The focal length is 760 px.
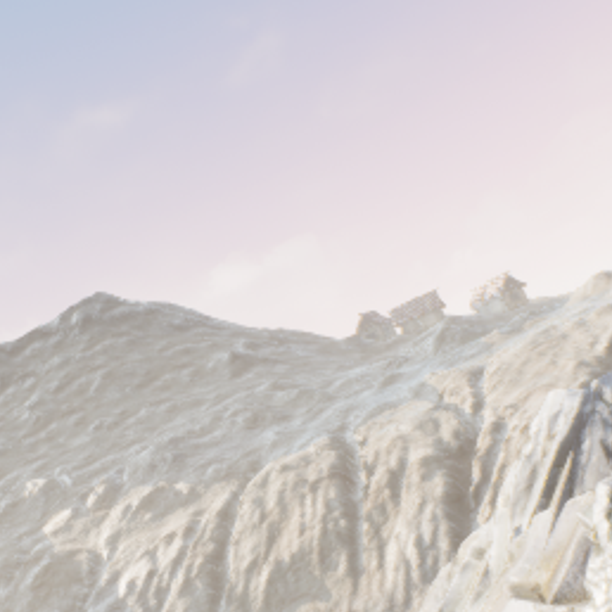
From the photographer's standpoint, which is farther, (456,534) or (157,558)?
(157,558)

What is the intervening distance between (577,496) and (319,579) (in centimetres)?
1803

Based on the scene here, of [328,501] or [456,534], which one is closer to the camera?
[456,534]

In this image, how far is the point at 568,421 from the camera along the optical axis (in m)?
32.6

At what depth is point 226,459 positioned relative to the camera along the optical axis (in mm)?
68094

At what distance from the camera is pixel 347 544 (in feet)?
148

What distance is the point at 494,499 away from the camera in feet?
137

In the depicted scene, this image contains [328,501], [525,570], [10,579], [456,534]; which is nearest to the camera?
[525,570]

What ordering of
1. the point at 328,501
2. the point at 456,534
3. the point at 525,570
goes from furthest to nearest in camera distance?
the point at 328,501, the point at 456,534, the point at 525,570

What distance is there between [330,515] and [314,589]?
6244mm

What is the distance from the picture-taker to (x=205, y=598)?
4511 centimetres

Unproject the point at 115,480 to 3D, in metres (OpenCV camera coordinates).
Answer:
(-18.73, 17.41, 71.24)

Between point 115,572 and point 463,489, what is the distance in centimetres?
2508

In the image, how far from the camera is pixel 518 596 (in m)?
29.4

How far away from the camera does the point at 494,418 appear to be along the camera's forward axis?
50.5 meters

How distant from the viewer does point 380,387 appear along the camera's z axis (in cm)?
7669

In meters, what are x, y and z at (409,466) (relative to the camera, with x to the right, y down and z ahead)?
(6.08, 10.32, 48.69)

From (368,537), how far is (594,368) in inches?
668

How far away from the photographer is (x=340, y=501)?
162 ft

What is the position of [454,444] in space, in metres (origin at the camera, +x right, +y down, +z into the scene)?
(8.92, 9.20, 50.31)

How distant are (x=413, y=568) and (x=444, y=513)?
150 inches

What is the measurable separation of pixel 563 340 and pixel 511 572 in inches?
1155
